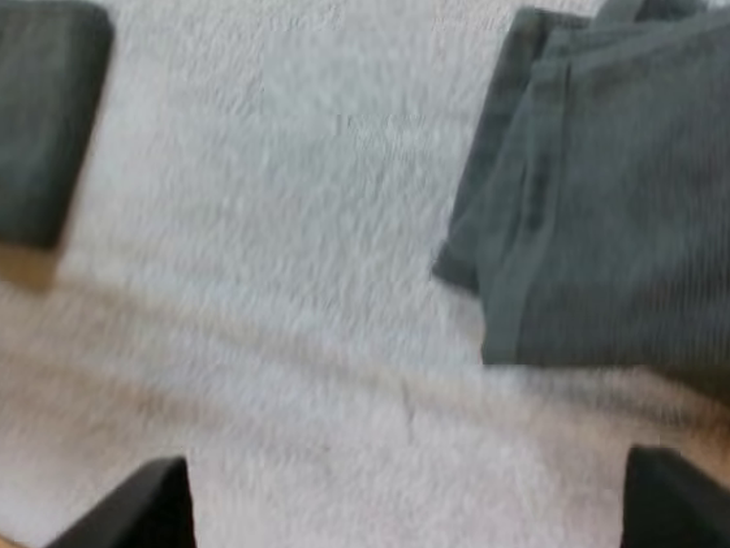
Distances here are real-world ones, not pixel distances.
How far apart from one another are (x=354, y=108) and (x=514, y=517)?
7.85 inches

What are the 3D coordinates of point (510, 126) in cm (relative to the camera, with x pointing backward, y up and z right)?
(-32.7, 6.0, 6.0)

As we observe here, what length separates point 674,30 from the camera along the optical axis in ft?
0.909

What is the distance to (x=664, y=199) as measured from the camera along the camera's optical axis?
10.66 inches

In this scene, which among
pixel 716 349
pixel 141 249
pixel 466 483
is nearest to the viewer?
pixel 716 349

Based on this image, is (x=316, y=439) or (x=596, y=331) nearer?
(x=596, y=331)

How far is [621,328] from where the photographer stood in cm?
27.3

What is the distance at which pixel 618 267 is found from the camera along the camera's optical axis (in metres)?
0.276

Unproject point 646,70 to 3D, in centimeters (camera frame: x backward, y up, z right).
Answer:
(-28.2, 7.1, 9.9)

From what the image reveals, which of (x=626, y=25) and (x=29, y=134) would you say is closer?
(x=626, y=25)

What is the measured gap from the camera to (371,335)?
36.5 centimetres

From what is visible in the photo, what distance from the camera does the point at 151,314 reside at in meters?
0.432

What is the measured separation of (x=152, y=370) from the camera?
42.7 cm

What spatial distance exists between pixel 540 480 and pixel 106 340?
25.5 centimetres

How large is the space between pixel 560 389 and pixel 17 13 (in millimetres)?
400

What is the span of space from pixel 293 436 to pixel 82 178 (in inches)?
8.26

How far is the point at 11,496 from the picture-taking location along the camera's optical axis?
0.469 metres

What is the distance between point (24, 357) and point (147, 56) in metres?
0.194

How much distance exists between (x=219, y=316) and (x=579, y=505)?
198 millimetres

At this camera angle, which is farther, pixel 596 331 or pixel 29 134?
pixel 29 134

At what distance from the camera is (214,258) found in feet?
1.364

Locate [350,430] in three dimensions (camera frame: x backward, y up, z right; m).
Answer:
(-0.364, -0.072, -0.007)

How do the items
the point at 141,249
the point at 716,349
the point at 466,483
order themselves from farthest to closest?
the point at 141,249 > the point at 466,483 > the point at 716,349
